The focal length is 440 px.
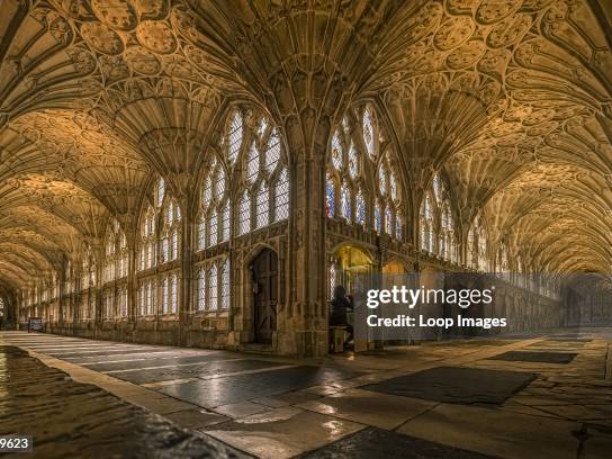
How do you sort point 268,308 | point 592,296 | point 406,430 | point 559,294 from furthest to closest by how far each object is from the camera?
point 592,296 > point 559,294 > point 268,308 > point 406,430

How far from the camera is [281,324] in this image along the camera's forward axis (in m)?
14.3

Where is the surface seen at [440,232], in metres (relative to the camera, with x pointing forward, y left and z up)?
(25.82, -7.73, -0.16)

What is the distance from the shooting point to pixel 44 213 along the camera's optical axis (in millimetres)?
35032

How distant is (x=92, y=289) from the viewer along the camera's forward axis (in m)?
35.4

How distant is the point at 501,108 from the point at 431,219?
7.09 metres

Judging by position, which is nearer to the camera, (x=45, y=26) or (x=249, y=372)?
(x=249, y=372)

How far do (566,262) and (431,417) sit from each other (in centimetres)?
6259

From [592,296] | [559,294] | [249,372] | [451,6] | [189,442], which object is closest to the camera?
[189,442]

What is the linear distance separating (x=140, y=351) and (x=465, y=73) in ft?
55.0

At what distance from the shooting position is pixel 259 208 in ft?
58.5

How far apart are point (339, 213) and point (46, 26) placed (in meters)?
11.8

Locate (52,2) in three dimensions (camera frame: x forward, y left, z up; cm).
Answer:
(1326, 774, 691)

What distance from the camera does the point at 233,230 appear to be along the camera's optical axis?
62.2 feet

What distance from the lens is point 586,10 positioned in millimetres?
14584

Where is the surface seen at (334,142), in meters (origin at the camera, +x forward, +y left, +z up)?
(17.67, -1.13, 3.47)

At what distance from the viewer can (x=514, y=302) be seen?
129 ft

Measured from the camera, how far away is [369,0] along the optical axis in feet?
43.2

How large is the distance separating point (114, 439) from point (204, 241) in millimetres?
20752

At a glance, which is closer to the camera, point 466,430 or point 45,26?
point 466,430

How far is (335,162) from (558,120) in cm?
1260

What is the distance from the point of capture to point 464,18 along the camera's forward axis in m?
14.8

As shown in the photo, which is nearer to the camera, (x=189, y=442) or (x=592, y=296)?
(x=189, y=442)
